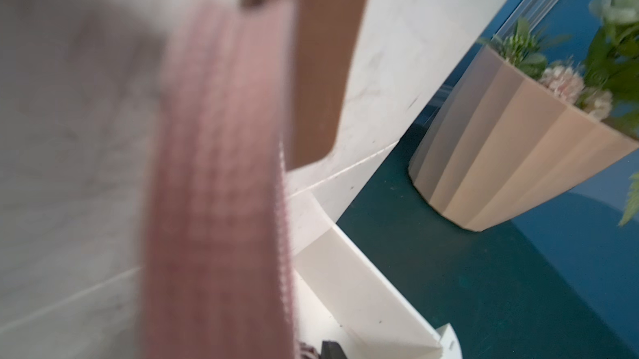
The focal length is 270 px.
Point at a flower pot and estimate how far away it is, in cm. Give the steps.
Position in the image: (510, 146)
Endpoints: (476, 231), (558, 98)
Span in pixels = √((558 − 476)² + (231 − 98)²) = 156 px
Physical span ≈ 16.6 cm
Distance = focal length × physical span ÷ span in pixels = 270 × 16.6 ÷ 156 = 28.7 cm
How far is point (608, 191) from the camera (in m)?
0.393
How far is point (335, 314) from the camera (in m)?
0.214
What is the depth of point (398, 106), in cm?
10.2
